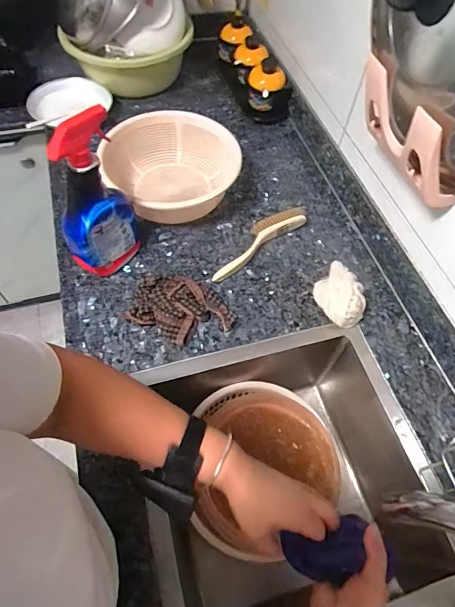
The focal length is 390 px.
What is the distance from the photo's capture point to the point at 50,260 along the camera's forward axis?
1.321m

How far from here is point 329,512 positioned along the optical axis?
43.6 cm

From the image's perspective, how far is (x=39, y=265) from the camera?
1322 mm

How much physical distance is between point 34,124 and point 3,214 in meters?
0.364

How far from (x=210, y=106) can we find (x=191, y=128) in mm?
213

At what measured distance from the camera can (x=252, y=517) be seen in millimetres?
397

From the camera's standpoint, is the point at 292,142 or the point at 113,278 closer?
the point at 113,278

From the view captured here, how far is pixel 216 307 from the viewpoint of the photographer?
0.691 m

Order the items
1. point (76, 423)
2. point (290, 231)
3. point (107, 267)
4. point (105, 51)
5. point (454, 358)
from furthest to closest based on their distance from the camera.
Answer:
1. point (105, 51)
2. point (290, 231)
3. point (107, 267)
4. point (454, 358)
5. point (76, 423)

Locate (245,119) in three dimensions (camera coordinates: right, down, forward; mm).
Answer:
(46, -469, 1005)

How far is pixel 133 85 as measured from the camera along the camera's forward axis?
101.9 cm

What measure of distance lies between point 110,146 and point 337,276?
52.3 cm

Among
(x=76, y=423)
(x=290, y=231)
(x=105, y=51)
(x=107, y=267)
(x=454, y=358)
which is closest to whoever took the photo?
(x=76, y=423)

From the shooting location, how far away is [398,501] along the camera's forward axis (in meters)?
0.311

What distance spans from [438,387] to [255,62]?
0.881m

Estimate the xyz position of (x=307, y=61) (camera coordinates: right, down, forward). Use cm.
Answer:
(20.2, -61.1, 99.8)

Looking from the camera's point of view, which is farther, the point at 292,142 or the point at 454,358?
the point at 292,142

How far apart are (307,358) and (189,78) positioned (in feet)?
3.143

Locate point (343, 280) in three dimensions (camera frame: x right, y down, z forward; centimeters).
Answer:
(20.5, -4.1, 69.2)

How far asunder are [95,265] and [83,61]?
59.1 cm

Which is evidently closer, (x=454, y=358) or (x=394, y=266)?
(x=454, y=358)

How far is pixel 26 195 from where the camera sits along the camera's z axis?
116.5 centimetres

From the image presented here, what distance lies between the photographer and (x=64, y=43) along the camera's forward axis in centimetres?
93.6
